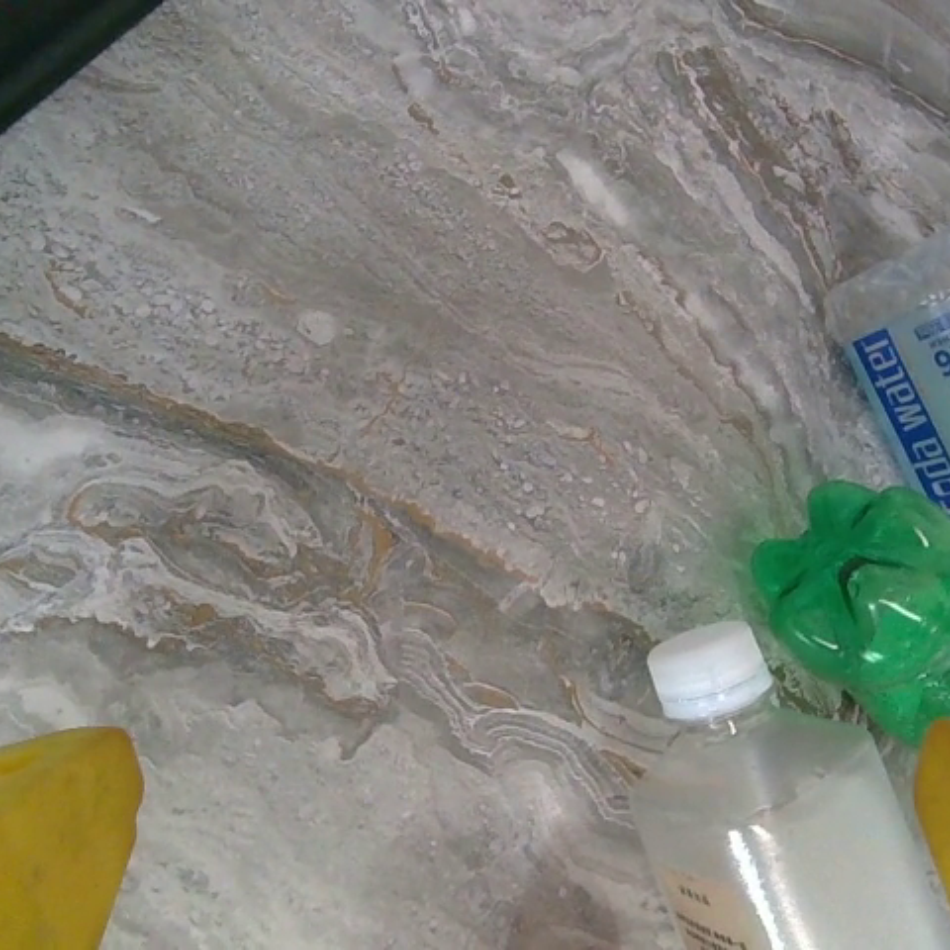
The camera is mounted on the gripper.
**Measuring the green bottle @ (883,602)'s sideways offset from the gripper along the camera's right-to-left axis, is it positive or negative?**
Negative

**Shifting the gripper to the camera's right: is that moving closer to the green bottle @ (883,602)?**
Yes

**With pixel columns counted from the left edge, is the centre column minus the white-capped bottle @ (782,846)'s column negative or positive?**
Negative

